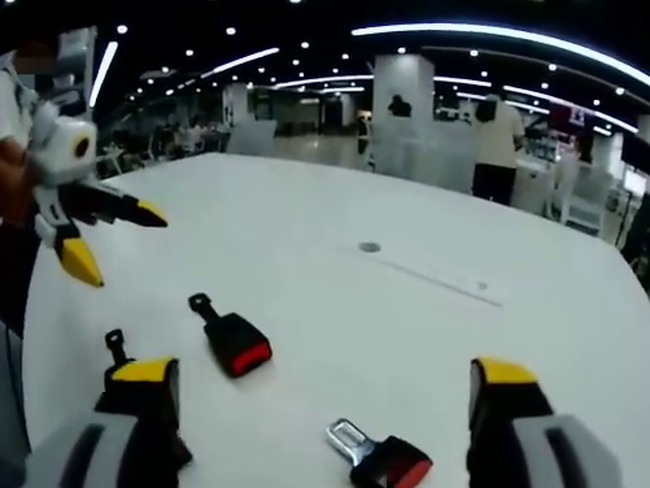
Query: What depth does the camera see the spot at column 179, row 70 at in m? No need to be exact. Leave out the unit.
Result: 4.6
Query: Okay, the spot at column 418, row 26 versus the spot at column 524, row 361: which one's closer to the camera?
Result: spot at column 524, row 361
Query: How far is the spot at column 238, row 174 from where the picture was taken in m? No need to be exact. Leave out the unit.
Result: 1.1
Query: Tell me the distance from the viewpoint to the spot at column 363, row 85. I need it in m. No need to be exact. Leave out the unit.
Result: 5.1
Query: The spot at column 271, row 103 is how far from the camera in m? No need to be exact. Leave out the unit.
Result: 5.6
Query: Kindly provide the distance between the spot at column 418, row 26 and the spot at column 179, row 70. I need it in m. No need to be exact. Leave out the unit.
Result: 5.0
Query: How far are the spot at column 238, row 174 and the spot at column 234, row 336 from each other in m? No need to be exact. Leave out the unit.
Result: 0.9
